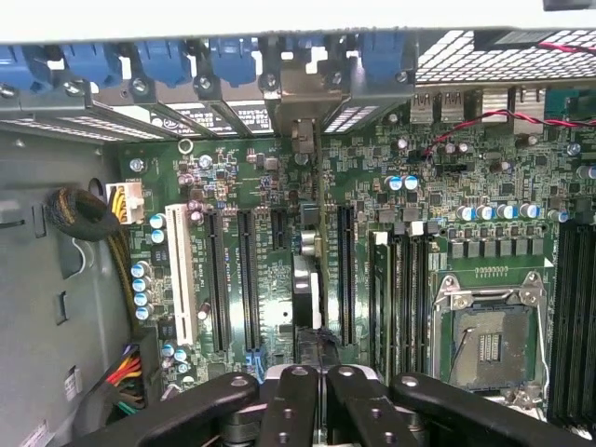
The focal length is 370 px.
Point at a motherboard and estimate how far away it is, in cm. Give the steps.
Location: (423, 249)
Edge pixels: (132, 247), (556, 262)
Size in pixels = sqrt((556 - 132)^2 + (262 - 247)^2) = 424 px
True size ≈ 27.4 cm
Distance = focal length * true size / size in pixels = 370 * 27.4 / 424 = 23.9 cm
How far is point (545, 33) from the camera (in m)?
0.083
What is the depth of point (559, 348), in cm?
24.6
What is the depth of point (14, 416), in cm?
14.2
